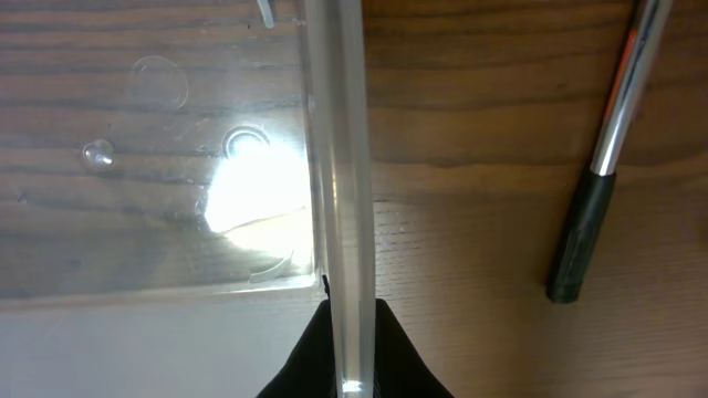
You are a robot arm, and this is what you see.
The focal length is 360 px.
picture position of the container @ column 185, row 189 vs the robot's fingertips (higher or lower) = higher
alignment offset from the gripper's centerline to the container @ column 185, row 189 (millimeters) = left 73, up 9
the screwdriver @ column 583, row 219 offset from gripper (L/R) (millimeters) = right 111
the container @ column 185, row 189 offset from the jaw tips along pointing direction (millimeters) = 72
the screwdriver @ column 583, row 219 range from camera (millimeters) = 170
